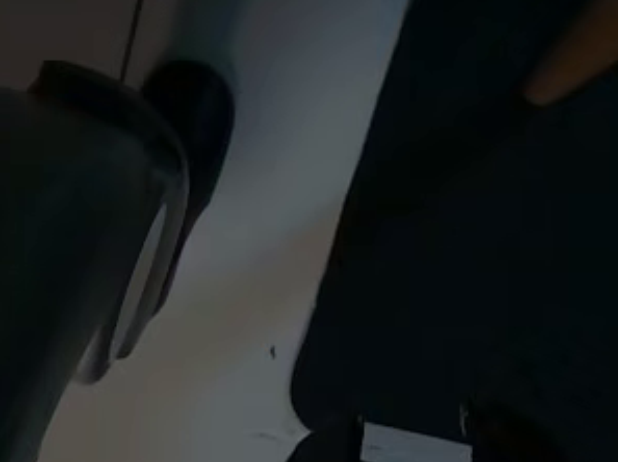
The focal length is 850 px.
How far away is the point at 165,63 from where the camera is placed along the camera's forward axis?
21.49 inches

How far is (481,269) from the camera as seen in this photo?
0.574 metres

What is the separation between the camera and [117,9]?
0.535 metres

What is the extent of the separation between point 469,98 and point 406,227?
9.4 centimetres

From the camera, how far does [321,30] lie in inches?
21.17

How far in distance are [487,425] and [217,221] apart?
48.6 cm

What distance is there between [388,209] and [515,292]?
107 mm

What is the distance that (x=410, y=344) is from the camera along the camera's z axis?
1.930 ft

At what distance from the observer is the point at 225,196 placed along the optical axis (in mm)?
567

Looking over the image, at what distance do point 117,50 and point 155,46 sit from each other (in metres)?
0.024

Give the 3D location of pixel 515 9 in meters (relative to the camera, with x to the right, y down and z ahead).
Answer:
(0.129, -0.137, 0.529)

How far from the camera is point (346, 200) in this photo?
1.852 feet

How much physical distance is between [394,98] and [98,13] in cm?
19.2

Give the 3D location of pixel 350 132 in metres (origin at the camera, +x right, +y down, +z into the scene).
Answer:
(0.028, -0.064, 0.553)

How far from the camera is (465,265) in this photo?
574mm

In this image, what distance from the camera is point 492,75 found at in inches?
21.25

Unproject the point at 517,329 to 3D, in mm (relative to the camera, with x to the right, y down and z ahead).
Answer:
(147, 70, 586)

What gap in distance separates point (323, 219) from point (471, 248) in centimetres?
10.2
